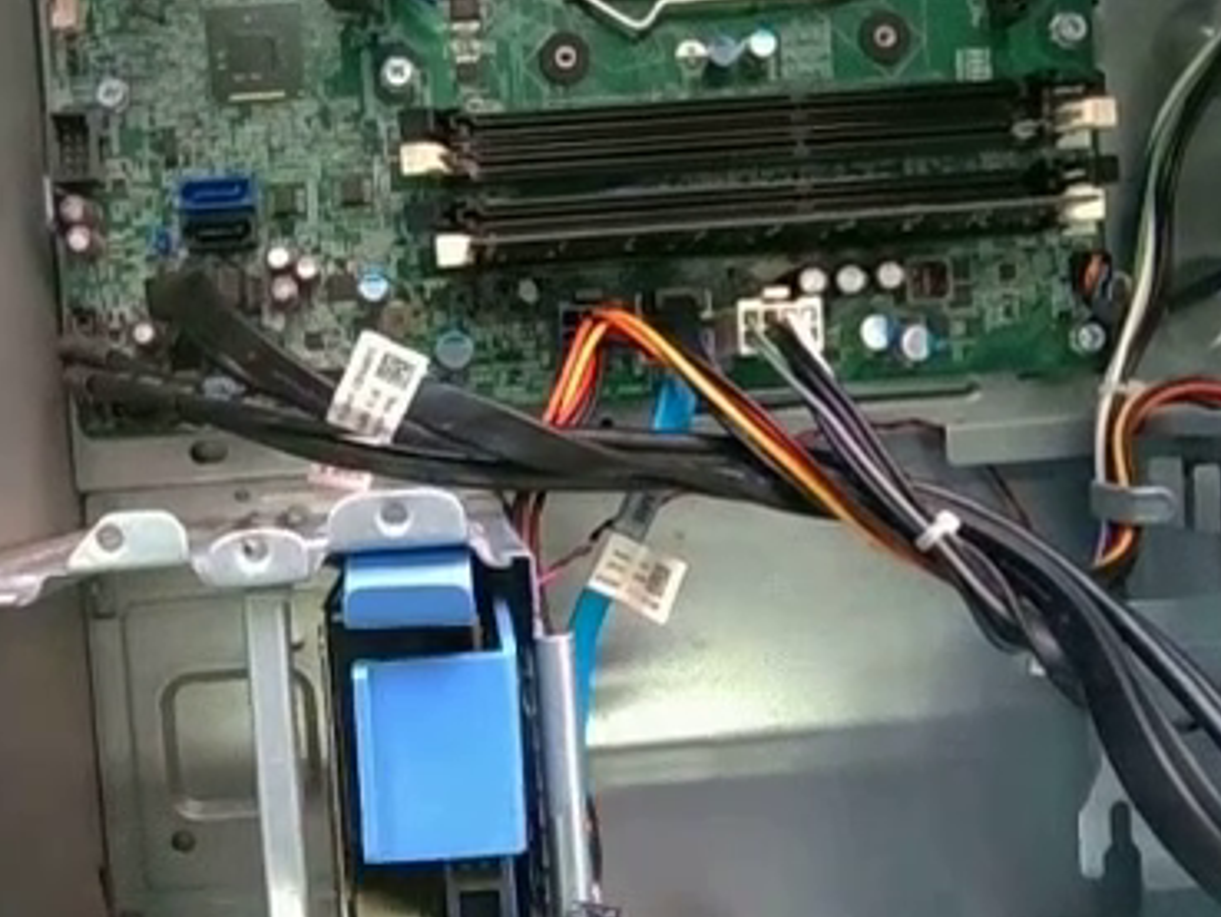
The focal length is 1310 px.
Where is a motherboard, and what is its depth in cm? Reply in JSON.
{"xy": [484, 4], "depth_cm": 30.4}
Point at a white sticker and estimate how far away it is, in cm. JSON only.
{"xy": [630, 574], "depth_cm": 27.2}
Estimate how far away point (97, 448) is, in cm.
31.4
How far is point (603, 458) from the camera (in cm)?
24.2
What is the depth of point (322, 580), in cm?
17.4
